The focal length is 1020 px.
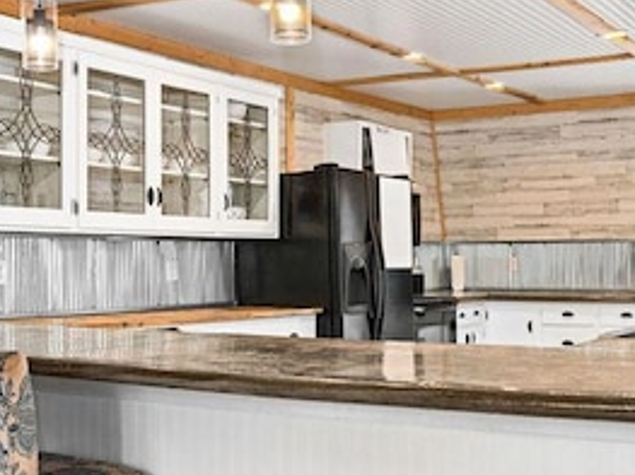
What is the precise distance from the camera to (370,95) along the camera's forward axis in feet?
24.2

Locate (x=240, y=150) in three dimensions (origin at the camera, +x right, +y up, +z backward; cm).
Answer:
(-43, 48, -574)

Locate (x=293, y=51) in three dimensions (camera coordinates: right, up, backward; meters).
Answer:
(-0.14, 1.09, -6.05)

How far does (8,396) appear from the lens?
237cm

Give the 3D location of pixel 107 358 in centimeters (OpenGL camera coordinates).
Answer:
(-54, -31, -263)

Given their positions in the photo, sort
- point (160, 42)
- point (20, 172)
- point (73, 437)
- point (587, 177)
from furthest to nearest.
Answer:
point (587, 177) > point (160, 42) > point (20, 172) > point (73, 437)

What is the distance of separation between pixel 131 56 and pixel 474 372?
3.26 meters

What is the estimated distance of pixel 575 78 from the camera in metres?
6.77

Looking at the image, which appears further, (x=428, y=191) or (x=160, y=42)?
(x=428, y=191)

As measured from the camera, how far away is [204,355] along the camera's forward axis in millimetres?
2642

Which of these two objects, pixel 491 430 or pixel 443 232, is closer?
pixel 491 430

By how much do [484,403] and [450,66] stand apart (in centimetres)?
464

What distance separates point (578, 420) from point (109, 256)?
3.58m

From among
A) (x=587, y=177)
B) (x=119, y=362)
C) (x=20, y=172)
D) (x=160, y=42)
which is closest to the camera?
(x=119, y=362)

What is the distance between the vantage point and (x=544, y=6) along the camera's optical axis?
4853mm

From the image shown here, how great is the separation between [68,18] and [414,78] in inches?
97.2

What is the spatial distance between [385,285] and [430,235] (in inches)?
81.7

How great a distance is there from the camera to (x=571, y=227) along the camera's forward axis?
7.74 meters

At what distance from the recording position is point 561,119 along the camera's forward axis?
25.5 ft

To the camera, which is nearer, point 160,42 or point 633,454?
point 633,454

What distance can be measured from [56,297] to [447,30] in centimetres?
242

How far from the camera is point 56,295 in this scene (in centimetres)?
494

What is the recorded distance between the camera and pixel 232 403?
103 inches
